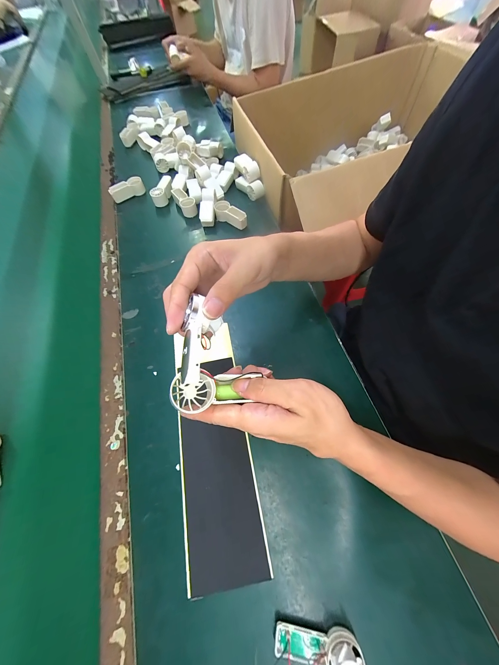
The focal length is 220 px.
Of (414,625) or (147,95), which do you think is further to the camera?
(147,95)

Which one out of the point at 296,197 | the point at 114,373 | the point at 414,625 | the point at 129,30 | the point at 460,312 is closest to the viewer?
the point at 460,312

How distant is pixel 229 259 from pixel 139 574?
1.353ft

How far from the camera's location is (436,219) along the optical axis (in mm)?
233

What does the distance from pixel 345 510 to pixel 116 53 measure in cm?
226.8

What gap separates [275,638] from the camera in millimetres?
255

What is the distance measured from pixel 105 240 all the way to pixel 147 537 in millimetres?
637

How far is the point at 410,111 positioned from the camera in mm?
786

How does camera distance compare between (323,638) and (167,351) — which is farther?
(167,351)

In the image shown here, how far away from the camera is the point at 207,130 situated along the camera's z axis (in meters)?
0.783

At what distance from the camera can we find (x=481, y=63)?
0.583 feet

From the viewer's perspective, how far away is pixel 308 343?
41.5cm

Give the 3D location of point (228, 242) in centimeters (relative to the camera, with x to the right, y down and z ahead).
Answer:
(-2.2, -9.5, 23.4)

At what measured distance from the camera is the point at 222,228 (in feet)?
1.865

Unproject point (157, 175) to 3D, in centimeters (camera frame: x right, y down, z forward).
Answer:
(-29.4, -50.2, 70.8)

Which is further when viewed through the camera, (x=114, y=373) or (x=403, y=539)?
(x=114, y=373)

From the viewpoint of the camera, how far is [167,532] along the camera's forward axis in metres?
0.306

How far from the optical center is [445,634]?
25.8 cm

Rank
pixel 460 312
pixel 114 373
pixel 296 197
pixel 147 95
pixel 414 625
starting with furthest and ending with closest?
pixel 147 95, pixel 296 197, pixel 114 373, pixel 414 625, pixel 460 312

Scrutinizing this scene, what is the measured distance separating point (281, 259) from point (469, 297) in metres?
0.192

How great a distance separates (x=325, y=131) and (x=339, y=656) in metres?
1.294

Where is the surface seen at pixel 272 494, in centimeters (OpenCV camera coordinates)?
(3.4, 23.3, 32.0)

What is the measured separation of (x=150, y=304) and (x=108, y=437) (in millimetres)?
262
